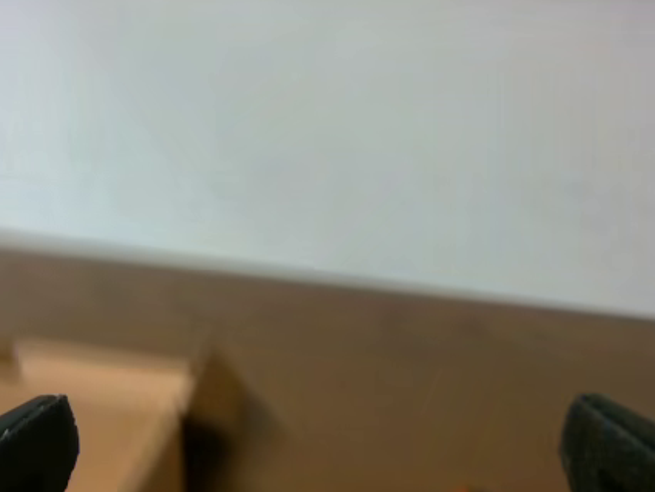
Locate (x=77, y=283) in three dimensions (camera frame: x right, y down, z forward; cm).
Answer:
(-30.5, 4.5, 59.8)

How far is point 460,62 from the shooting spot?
54.3cm

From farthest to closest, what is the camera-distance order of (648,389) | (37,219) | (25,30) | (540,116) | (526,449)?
(37,219), (25,30), (540,116), (648,389), (526,449)

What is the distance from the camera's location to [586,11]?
515 mm

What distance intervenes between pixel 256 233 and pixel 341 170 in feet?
0.44

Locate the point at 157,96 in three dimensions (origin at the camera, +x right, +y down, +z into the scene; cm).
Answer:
(-20.4, -17.9, 59.3)

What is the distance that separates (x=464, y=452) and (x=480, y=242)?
0.29 meters

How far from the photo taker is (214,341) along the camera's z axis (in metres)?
0.50

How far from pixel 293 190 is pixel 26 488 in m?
0.54

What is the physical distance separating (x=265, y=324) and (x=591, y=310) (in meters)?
0.40

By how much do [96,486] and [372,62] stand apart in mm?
471

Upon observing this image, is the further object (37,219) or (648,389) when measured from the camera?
(37,219)

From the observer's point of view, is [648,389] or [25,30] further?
[25,30]

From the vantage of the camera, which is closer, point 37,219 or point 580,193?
point 580,193

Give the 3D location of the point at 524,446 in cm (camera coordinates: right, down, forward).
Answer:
(15.4, 15.7, 39.4)

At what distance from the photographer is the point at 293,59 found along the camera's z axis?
0.56 meters

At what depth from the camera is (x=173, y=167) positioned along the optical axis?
0.62 meters

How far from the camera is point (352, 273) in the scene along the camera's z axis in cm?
63.8

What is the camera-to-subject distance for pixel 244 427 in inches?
15.34

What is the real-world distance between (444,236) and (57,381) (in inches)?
17.90

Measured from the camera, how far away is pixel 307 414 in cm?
41.1

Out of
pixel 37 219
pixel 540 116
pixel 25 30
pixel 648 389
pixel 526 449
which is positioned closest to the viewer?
pixel 526 449

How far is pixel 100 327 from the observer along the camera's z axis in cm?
50.9
